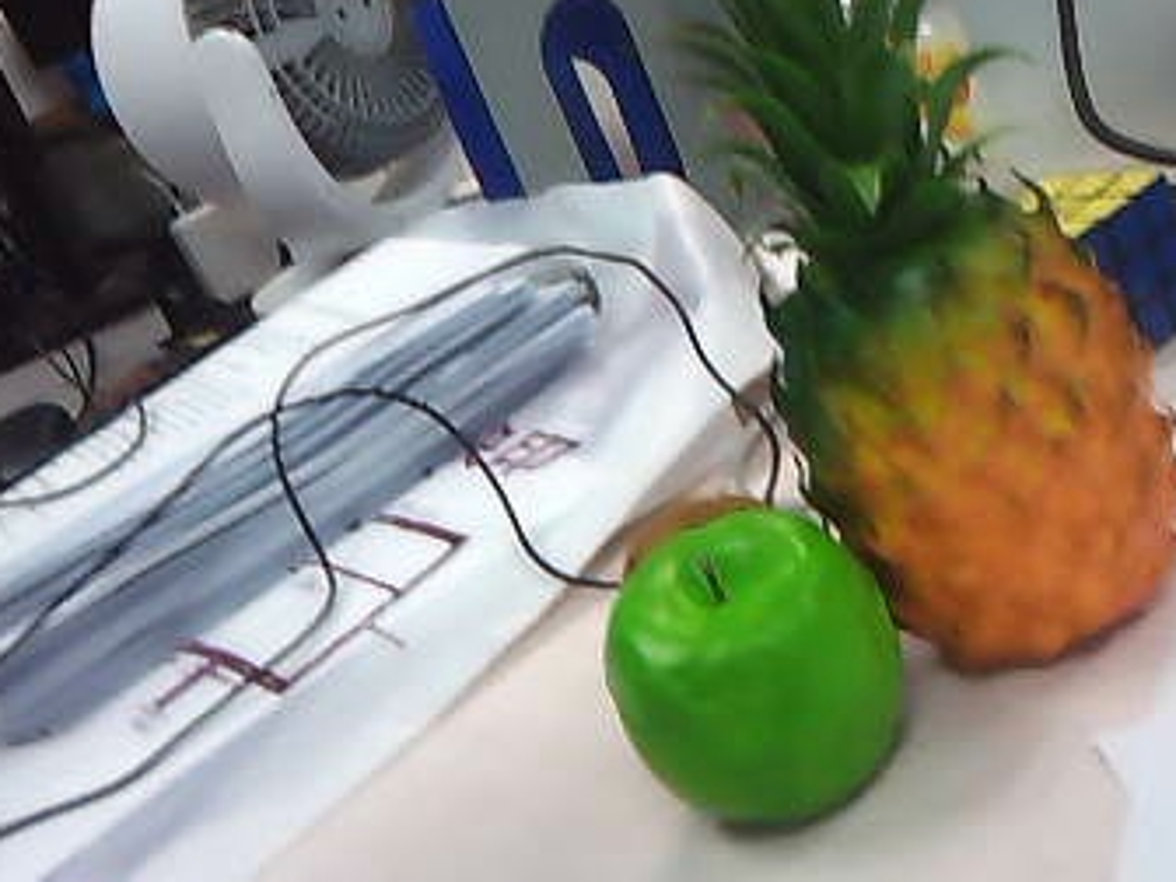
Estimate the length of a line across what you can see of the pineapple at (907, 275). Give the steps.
True span ≈ 7.9 cm
Edge pixels: (778, 340), (1044, 207)
Span in the image = √((1044 − 778)² + (340 − 207)²) = 297 px
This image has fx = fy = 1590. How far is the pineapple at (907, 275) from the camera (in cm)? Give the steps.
Distance = focal length × true span / span in the image = 1590 × 7.9 / 297 = 42.3 cm
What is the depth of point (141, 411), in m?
0.79
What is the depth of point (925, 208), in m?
0.41
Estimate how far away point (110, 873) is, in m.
0.54
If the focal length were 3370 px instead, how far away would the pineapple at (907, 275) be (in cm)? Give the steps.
Distance = focal length × true span / span in the image = 3370 × 7.9 / 297 = 89.6 cm
